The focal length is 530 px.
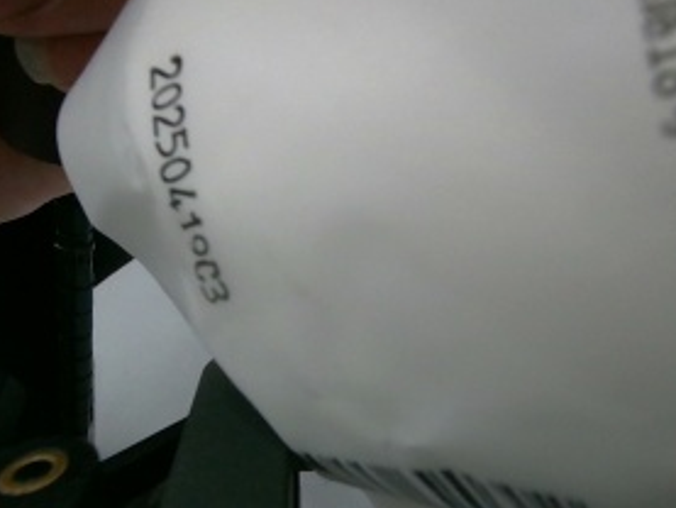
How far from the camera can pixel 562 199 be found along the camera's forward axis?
0.157 ft

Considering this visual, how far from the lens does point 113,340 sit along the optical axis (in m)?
0.323

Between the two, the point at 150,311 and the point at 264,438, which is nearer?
the point at 264,438

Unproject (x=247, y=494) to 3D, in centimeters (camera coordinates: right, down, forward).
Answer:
(-1.1, 3.1, 6.9)

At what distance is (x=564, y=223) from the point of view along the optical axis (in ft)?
0.157

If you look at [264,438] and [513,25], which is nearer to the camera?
[513,25]

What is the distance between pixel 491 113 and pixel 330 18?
21 millimetres

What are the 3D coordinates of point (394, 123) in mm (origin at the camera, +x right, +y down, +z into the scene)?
(6, -13, 54)

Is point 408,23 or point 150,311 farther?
point 150,311

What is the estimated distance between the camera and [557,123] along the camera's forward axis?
4.8cm

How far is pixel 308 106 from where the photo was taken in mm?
59

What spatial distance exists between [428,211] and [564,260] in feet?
0.046

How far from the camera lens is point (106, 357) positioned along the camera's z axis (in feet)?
1.031

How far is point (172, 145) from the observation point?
0.069m

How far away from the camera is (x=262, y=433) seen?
0.079 metres

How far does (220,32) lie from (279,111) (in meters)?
0.013
